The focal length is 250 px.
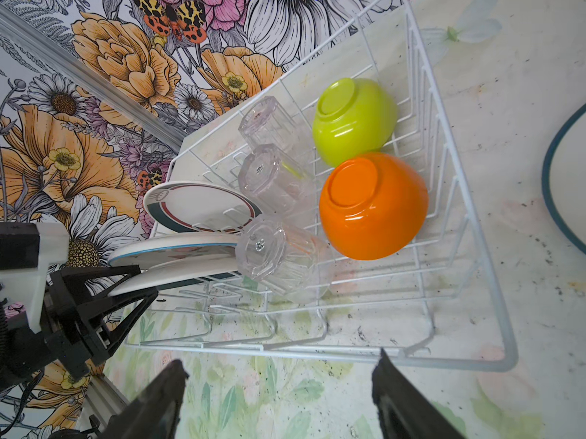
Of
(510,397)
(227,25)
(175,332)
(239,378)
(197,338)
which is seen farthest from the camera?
(227,25)

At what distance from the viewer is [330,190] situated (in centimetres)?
26.9

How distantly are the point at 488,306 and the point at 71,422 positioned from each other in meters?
0.939

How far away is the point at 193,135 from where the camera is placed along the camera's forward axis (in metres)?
0.803

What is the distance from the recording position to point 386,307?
265mm

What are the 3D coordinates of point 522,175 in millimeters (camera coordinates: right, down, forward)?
(207, -37, 241)

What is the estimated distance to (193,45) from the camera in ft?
1.872

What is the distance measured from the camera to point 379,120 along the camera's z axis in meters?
0.299

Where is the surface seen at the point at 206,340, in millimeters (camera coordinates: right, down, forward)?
(-152, 196, 409)

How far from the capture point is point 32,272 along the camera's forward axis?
0.201 metres

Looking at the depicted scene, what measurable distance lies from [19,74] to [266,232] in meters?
0.804

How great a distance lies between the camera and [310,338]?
0.299 m

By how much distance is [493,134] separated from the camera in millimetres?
270

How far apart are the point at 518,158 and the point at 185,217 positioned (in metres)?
0.421

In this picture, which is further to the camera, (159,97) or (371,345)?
(159,97)

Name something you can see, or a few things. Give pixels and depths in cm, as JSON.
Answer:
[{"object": "tabletop", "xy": [504, 95], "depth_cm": 27.9}, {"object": "lime-green bowl", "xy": [352, 122], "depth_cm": 29.7}, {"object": "orange bowl", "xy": [371, 205], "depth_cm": 23.7}]

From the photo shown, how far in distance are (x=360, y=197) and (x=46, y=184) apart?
2.579ft

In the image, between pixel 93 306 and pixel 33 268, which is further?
pixel 93 306
